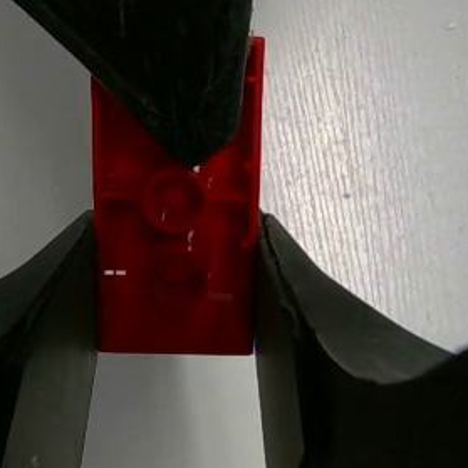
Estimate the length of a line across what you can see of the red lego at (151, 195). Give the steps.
Real size ≈ 3.3 cm
Endpoints: (94, 195), (257, 195)
Size in the image = 257 - 94 = 163 px
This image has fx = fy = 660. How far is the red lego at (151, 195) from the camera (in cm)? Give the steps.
Depth = focal length × real size / size in the image = 660 × 3.3 / 163 = 13.4 cm
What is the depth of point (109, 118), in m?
0.130
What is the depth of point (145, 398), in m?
0.280
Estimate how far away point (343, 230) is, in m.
0.287
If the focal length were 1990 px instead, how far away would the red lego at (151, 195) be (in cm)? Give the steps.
Depth = focal length × real size / size in the image = 1990 × 3.3 / 163 = 40.3 cm
